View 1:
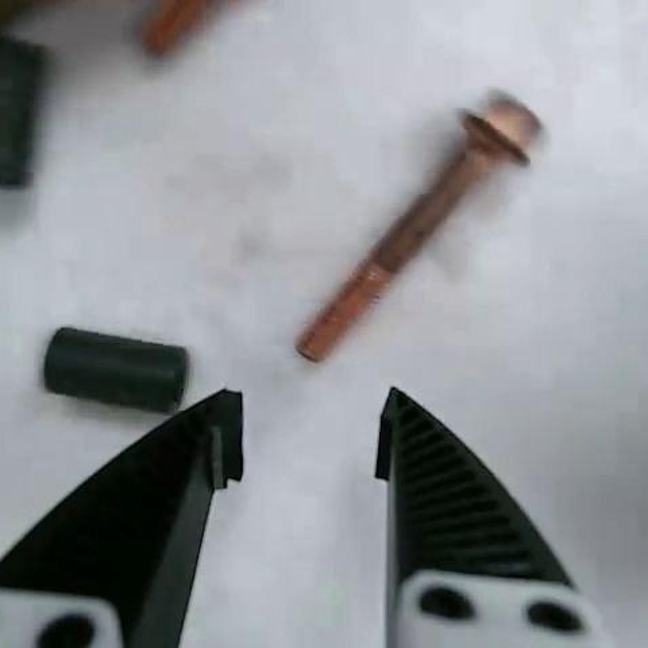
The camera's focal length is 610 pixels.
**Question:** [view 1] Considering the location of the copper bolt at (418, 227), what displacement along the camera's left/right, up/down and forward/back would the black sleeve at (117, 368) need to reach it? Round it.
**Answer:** 8cm right, 4cm up, 0cm back.

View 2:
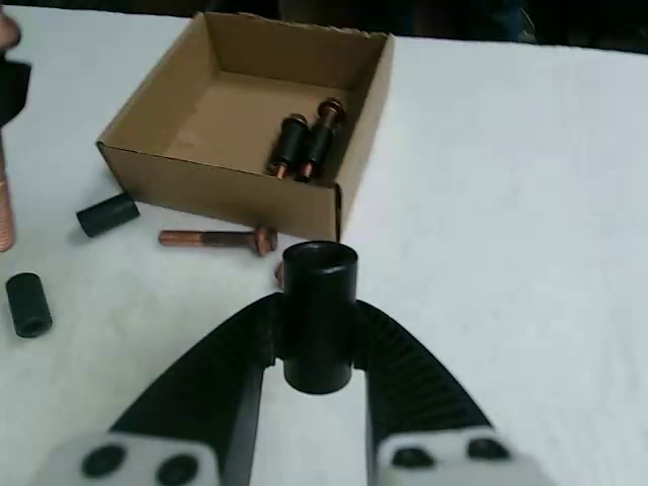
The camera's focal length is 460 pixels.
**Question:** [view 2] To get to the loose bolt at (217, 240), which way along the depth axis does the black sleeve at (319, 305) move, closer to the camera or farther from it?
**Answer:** Farther.

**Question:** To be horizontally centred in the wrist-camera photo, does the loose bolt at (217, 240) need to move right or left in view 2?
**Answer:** Right.

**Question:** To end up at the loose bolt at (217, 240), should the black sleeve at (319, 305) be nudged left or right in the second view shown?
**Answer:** Left.

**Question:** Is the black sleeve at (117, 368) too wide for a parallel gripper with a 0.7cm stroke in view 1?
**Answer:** Yes.

